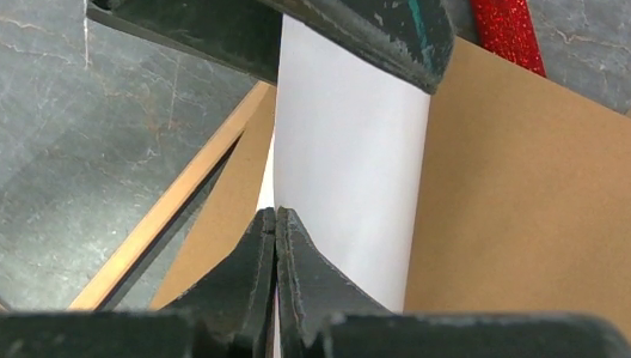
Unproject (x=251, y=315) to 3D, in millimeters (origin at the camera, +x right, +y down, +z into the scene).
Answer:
(-9, 20, 75)

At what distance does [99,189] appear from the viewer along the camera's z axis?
0.401 metres

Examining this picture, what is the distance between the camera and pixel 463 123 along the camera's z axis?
36.6 cm

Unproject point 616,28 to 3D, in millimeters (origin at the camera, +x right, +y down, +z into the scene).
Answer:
(247, -124, 435)

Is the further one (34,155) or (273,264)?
(34,155)

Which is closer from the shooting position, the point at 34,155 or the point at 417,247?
the point at 417,247

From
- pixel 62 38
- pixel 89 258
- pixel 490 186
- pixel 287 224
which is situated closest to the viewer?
pixel 287 224

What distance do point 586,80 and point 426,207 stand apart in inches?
7.23

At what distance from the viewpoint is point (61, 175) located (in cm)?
40.2

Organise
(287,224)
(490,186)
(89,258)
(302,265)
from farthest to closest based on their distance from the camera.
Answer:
(89,258)
(490,186)
(287,224)
(302,265)

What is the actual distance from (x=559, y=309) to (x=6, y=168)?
0.426 metres

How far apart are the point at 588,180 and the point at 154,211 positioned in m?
0.306

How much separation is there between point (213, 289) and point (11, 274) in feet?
1.242

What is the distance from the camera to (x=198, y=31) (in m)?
0.152

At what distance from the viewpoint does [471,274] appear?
36.1cm

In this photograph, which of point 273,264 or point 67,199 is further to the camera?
point 67,199

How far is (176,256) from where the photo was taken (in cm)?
39.5

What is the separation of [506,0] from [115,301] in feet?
1.235

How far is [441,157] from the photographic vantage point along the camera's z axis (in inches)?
14.42

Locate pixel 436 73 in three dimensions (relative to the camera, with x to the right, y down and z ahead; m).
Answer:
(0.027, -0.024, 0.117)

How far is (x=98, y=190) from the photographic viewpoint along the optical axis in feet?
1.316

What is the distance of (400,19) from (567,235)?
0.298 meters

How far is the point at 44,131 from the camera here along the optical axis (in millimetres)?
407
